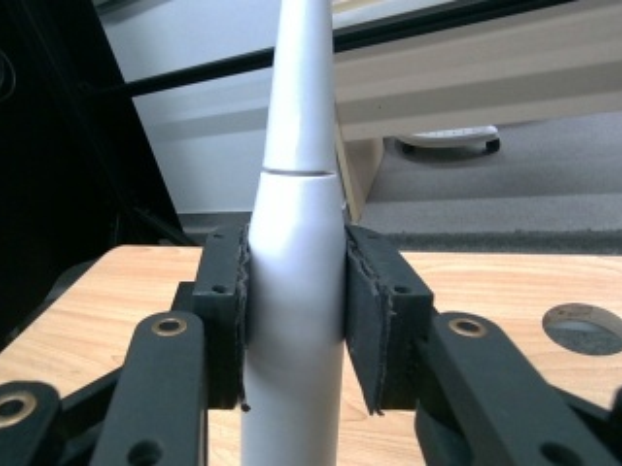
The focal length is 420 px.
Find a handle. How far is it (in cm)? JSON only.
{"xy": [296, 292], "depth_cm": 9.0}
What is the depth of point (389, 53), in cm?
117.8
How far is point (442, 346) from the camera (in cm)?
6.6
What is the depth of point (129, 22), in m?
1.415
